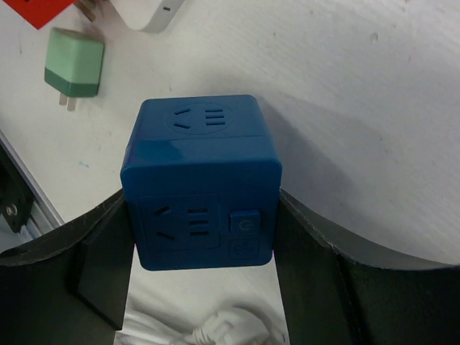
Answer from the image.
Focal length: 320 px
[INFO] TCP to the plug near 74,54 along tool axis (centimeters): 12.3
[INFO] the plug near 74,54 offset from gripper (L/R) (centimeters; count right as positive): -9.6
[INFO] fingertip distance (the blue cube socket) (centimeters): 3.7
